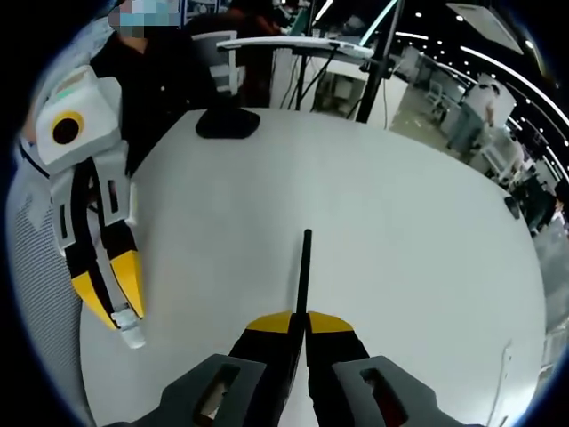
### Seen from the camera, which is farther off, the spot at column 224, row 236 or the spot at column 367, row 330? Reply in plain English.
I think the spot at column 224, row 236.

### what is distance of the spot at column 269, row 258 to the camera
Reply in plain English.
Its depth is about 152 millimeters.

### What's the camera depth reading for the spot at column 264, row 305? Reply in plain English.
The depth is 131 millimeters.

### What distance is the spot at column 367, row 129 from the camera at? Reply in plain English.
It's roughly 306 millimeters from the lens.

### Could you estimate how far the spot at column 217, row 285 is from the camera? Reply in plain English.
The spot at column 217, row 285 sits about 134 millimeters away.

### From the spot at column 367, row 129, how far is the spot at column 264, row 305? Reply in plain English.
I get 337 millimeters.

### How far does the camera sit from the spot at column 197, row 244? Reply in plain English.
It's 151 millimeters away.

